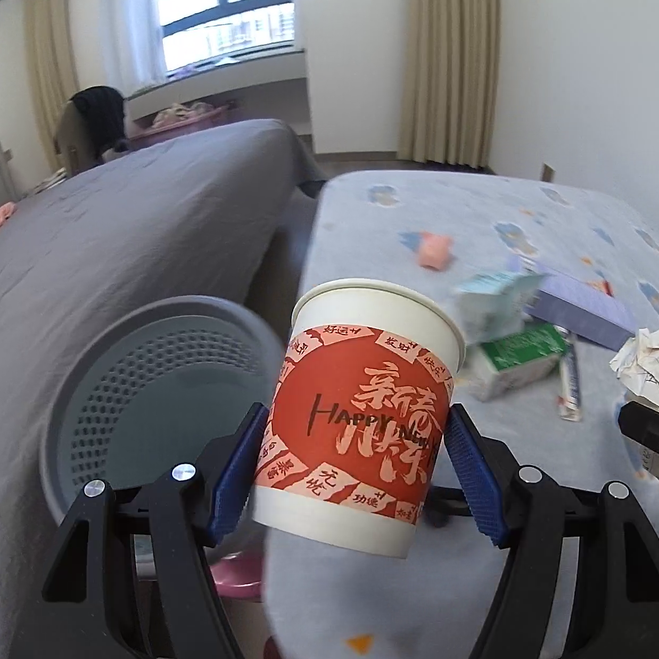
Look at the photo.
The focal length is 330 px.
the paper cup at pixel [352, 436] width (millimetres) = 53
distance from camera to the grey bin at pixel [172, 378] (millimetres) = 351
